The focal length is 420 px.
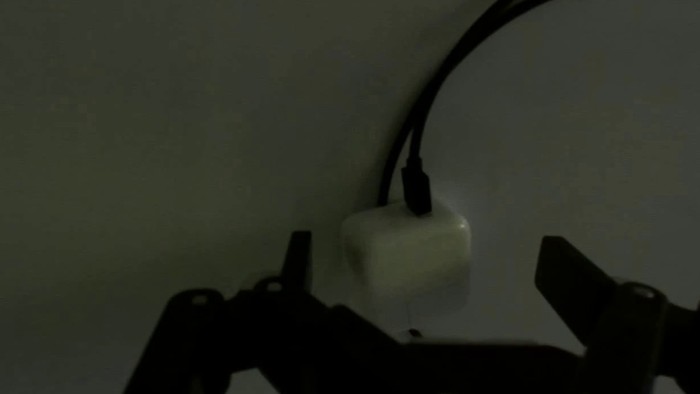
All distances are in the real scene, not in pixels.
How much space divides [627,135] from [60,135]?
221 mm

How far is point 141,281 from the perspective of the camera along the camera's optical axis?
0.571 ft

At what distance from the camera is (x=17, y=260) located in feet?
0.539

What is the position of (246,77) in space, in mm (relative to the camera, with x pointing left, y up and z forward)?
(37, 42, 149)

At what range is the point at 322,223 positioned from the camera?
0.565ft

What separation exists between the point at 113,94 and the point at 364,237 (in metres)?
0.101

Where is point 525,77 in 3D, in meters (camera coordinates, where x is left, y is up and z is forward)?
(-0.068, 0.046, 0.161)

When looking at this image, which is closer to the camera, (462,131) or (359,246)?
(359,246)

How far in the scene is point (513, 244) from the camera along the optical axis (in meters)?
0.192

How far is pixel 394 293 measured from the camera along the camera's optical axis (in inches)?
5.82

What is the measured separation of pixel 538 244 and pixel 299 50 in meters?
0.137

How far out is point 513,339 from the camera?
215mm

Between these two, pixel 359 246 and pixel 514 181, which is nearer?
pixel 359 246

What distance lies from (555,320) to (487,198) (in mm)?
84

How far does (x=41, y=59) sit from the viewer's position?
0.140 metres

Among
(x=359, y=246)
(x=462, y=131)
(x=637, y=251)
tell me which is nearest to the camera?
(x=359, y=246)

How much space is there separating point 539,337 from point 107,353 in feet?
0.691

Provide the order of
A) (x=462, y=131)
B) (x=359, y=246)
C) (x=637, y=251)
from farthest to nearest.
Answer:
(x=637, y=251)
(x=462, y=131)
(x=359, y=246)

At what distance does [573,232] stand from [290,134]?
137mm

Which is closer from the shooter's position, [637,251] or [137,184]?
[137,184]

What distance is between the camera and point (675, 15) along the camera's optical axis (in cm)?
15.8

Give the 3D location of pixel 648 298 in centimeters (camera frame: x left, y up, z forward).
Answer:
(-8.0, -2.7, 11.1)

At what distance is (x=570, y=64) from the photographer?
161 millimetres
